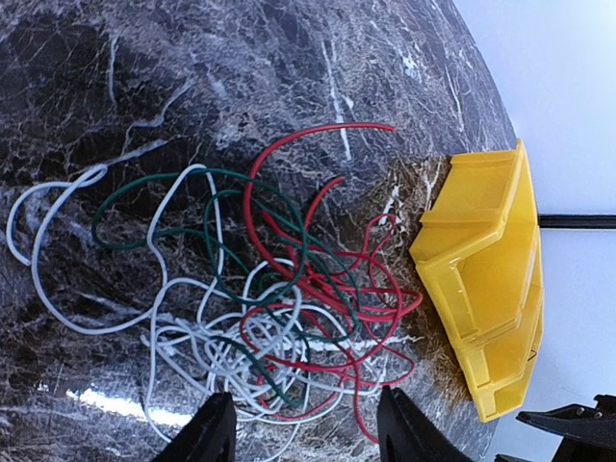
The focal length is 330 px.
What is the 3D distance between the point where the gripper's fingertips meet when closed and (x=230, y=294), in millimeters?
76

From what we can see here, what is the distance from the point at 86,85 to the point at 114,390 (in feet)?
0.437

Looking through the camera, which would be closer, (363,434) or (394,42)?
(363,434)

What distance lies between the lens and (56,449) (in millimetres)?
97

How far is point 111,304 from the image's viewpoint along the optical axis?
12.2 cm

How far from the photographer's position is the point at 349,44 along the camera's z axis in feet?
0.712

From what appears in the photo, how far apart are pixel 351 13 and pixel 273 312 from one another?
22.6 centimetres

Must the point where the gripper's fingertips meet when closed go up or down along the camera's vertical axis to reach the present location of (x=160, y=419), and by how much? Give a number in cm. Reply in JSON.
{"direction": "down", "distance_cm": 3.6}

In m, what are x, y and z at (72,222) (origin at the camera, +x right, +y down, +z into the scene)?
(-0.091, -0.004, 0.111)

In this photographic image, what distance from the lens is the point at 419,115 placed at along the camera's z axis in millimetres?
278

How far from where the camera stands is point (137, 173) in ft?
0.423

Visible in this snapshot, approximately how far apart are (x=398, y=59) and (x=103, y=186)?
0.852ft

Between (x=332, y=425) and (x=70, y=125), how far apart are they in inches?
9.47

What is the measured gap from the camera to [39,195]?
10.2cm

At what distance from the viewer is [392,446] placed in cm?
7.4

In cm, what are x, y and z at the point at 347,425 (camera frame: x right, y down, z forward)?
(3.7, 14.7, 22.1)

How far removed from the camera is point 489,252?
0.327 metres

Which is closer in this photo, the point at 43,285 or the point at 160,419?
the point at 43,285

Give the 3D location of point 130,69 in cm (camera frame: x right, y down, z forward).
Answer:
(-7.6, -7.3, 12.3)

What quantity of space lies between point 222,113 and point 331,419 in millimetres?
209

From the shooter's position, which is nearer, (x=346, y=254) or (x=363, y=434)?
(x=346, y=254)

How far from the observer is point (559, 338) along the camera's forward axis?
0.630m

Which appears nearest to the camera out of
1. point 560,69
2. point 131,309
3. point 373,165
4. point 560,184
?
point 131,309

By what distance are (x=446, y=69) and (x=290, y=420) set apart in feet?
1.252

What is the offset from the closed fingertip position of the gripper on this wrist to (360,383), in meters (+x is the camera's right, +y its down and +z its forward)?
(0.042, 0.058, 0.133)

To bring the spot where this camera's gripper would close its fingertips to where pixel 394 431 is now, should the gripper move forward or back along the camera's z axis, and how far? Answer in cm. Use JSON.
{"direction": "back", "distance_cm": 2.0}

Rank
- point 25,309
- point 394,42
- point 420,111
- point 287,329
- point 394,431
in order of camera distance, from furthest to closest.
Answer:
1. point 420,111
2. point 394,42
3. point 287,329
4. point 25,309
5. point 394,431
